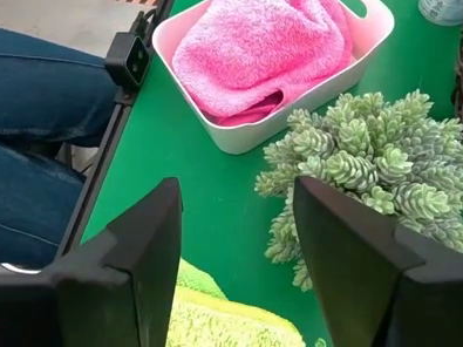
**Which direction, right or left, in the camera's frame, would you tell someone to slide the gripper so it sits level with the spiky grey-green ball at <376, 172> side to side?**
Right

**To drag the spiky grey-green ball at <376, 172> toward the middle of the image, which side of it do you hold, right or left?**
Left

